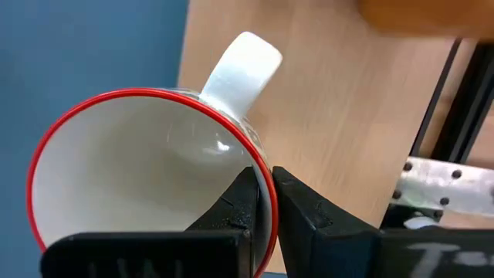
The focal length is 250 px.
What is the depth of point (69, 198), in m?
0.10
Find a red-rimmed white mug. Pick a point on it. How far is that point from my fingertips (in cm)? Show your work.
Where the fingertips would meet: pixel (271, 181), depth ≈ 10.9 cm
Red-rimmed white mug: pixel (144, 153), depth ≈ 11.5 cm
Forward = object depth - fingertip depth = 11.5 - 10.9 = 0.6 cm
Right of the fingertips ≈ -5.8 cm
Down from the fingertips ≈ -1.2 cm
Distance = √(forward² + right² + down²) = √(0.6² + (-5.8)² + (-1.2)²) = 6.0 cm
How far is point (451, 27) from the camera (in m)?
0.12
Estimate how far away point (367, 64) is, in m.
0.20
